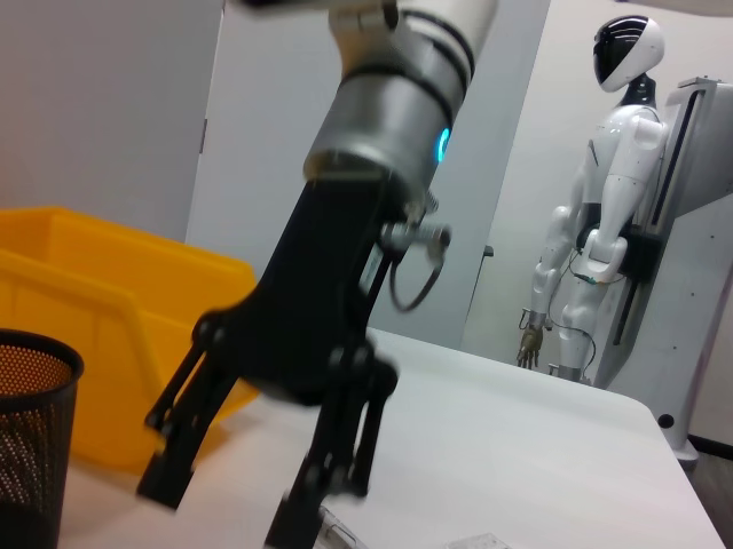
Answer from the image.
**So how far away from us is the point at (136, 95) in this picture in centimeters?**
70.2 centimeters

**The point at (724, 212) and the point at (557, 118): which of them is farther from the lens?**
the point at (557, 118)

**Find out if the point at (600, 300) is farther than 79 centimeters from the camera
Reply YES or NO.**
YES

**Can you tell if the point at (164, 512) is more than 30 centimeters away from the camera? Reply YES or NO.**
YES

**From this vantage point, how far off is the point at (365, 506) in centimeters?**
46.2 centimeters

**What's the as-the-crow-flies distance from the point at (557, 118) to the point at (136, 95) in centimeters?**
209.8 centimeters

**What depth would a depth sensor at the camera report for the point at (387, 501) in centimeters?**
47.4 centimeters

